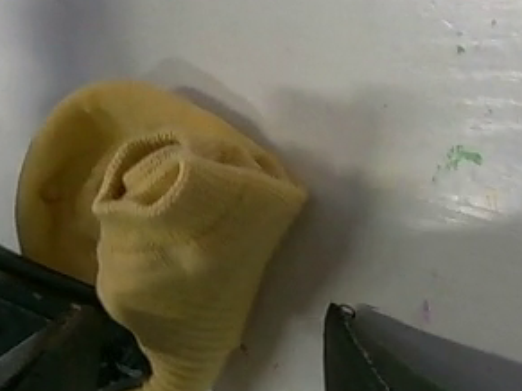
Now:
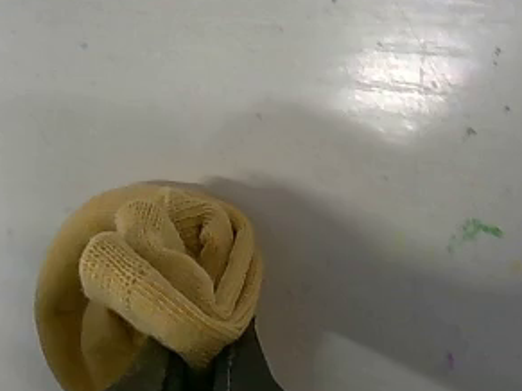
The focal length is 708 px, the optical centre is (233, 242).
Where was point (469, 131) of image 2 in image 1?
[458, 50]
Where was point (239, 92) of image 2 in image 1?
[275, 26]
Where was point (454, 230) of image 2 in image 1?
[440, 158]
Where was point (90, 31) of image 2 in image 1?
out of view
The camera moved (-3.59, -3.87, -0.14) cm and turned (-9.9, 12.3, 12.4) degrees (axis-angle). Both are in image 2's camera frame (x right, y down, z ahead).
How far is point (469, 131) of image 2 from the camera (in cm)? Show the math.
Same point in image 1: (458, 50)
Lens distortion: small
Corrected for the turn = (458, 50) rotated by (9.9, -12.3, -12.4) degrees = (249, -108)
Disparity in y = -108 − 131 = -239 px
Pixels from centre = -108 − 242 = -350 px
Depth = (focal length × move down − pixels from centre × move ahead) / disparity = (708 × (-3.87) − (-350) × (-0.14)) / (-239) = (-2739.96 − 49) / (-239) = -2788.96 / (-239) = 11.7 cm
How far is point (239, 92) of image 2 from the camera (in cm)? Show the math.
Same point in image 1: (275, 26)
Lens distortion: small
Corrected for the turn = (275, 26) rotated by (9.9, -12.3, -12.4) degrees = (54, -109)
Disparity in y = -109 − 92 = -201 px
Pixels from centre = -109 − 242 = -351 px
Depth = (focal length × move down − pixels from centre × move ahead) / disparity = (708 × (-3.87) − (-351) × (-0.14)) / (-201) = (-2739.96 − 49.14) / (-201) = -2789.1 / (-201) = 13.9 cm
